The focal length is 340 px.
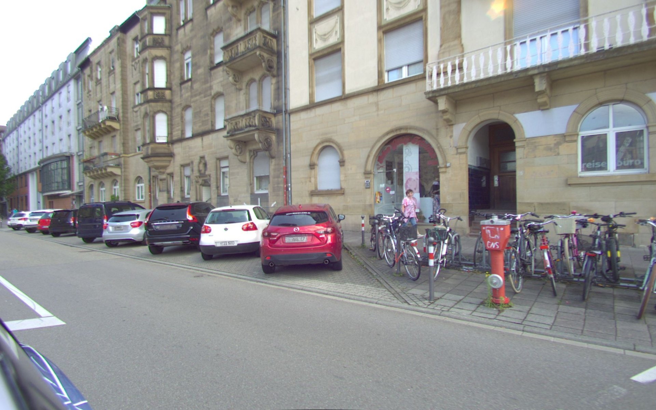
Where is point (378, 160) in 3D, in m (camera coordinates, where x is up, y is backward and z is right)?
(1.64, -13.32, 2.16)

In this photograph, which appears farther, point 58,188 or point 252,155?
point 58,188

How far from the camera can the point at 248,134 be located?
635 inches

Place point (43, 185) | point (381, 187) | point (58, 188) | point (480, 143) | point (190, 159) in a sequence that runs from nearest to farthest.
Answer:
point (480, 143) < point (381, 187) < point (190, 159) < point (58, 188) < point (43, 185)

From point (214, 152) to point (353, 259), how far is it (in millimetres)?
13910

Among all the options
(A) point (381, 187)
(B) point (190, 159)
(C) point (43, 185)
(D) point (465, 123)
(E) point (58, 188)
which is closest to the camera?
(D) point (465, 123)

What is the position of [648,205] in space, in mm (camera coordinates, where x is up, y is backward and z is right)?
(-39, -8050, 7695)

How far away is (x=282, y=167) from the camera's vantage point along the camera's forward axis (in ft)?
53.0

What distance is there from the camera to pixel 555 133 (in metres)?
9.19

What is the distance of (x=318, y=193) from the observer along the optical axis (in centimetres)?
1455

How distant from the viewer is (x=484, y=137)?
486 inches

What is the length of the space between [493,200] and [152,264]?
11.9 m

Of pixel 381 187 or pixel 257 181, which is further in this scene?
pixel 257 181

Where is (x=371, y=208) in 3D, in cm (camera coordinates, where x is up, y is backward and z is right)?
(-19, -1300, 186)

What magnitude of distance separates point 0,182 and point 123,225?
182 feet

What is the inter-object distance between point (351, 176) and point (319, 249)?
7.13m

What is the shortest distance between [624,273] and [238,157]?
51.5 ft

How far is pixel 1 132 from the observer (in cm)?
7132

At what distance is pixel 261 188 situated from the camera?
723 inches

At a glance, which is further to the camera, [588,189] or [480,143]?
[480,143]

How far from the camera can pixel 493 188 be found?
503 inches

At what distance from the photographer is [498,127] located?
12655 mm

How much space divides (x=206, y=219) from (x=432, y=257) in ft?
20.2
